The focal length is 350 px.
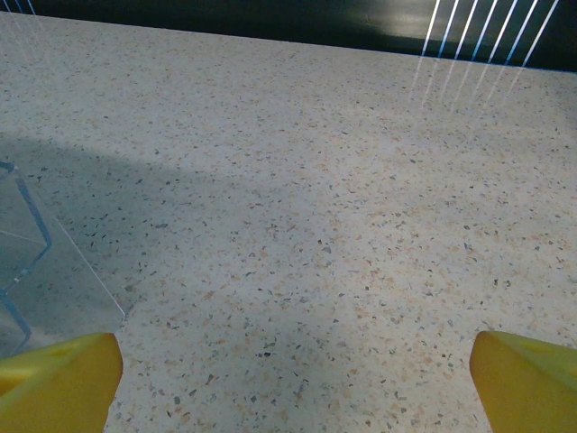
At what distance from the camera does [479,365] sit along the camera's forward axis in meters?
0.091

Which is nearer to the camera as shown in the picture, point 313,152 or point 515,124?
point 313,152

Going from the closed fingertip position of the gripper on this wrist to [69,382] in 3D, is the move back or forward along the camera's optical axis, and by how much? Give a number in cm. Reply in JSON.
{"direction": "back", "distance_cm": 1.8}

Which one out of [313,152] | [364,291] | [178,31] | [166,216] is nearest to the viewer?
[364,291]

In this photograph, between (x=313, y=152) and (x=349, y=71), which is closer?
(x=313, y=152)

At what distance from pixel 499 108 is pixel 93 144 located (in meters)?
0.345

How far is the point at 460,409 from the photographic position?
5.91 inches

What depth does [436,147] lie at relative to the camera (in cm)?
27.4

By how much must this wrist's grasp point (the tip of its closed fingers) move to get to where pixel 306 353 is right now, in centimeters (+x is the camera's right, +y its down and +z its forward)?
(0.6, 2.8, 7.2)

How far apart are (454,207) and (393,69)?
0.194 metres

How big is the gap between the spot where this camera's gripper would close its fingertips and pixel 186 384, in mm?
87

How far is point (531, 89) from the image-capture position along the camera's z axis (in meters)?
0.339

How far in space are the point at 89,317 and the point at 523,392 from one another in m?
0.181

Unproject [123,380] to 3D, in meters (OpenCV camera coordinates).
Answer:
(-0.074, 0.071, 0.156)

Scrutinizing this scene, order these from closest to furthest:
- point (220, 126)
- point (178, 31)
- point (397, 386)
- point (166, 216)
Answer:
point (397, 386)
point (166, 216)
point (220, 126)
point (178, 31)

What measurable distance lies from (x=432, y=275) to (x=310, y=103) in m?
0.188

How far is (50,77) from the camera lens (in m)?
0.337

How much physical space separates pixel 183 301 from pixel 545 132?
31.3 cm

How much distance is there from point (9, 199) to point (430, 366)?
8.31 inches

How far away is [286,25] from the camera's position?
16.46 inches

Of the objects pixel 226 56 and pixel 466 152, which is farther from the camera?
pixel 226 56

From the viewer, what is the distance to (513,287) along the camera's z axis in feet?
0.628

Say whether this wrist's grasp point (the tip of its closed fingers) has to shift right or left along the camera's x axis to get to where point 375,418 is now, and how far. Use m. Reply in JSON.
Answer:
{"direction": "right", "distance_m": 0.035}

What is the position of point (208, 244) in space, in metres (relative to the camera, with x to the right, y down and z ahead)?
(-0.047, 0.014, 0.207)

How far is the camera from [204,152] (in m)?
0.264

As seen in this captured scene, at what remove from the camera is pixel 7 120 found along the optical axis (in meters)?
0.287

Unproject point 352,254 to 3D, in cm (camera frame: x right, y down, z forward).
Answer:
(3.6, 2.0, 20.3)
